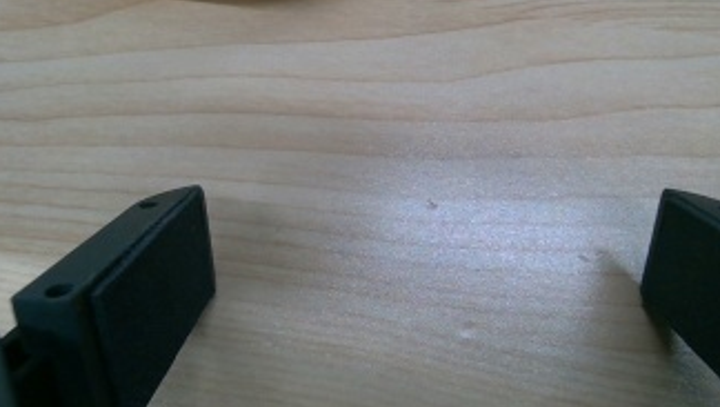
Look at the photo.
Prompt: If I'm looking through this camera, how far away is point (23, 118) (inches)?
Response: 4.8 inches.

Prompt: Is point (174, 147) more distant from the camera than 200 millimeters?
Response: Nope.

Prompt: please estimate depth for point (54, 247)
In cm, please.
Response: 10.6 centimeters.

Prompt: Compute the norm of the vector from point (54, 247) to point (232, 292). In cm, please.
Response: 4.0 centimeters.

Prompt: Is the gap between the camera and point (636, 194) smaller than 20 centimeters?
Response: Yep.

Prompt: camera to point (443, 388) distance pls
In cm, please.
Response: 9.1 centimeters.

